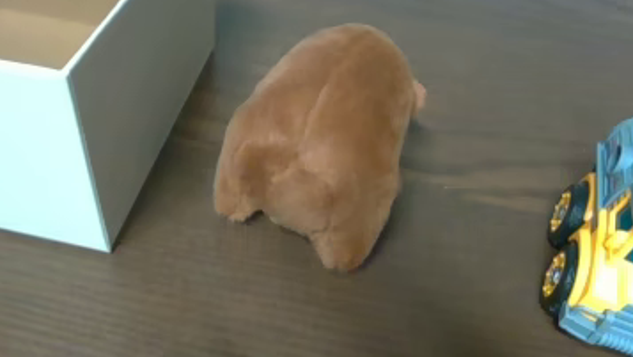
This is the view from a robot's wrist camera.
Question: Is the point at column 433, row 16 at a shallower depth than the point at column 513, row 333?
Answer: Nope.

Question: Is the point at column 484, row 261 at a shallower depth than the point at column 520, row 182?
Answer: Yep.

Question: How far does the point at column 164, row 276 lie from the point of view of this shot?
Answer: Maybe 26.0 cm.

